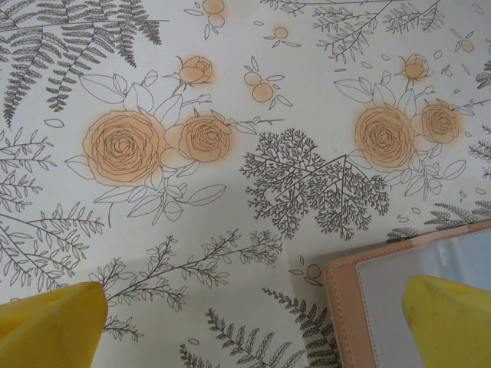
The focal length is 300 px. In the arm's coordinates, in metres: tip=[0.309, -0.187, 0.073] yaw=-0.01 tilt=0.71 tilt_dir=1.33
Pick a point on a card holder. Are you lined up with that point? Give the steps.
Card holder: pixel (341, 307)
Where the gripper would land if lowered straight down: (231, 280)
Gap right in the picture ≈ 0.057 m
Gap up in the picture ≈ -0.015 m
Picture right, in the arm's axes = (cos(yaw), sin(yaw)) = (cos(-0.01), sin(-0.01)) = (1.000, -0.010)
Picture up, in the arm's axes = (-sin(yaw), cos(yaw)) = (0.010, 1.000)
Move = gap right × picture right + gap up × picture up = 0.057 × (1.000, -0.010) + (-0.015) × (0.010, 1.000) = (0.057, -0.016) m
New position = tip + move = (0.309, -0.187) + (0.057, -0.016) = (0.366, -0.203) m
Distance to move = √(0.057² + (-0.016)²) = 0.059 m
Lined up (within 0.02 m)? 0.059 ≥ 0.02, so no
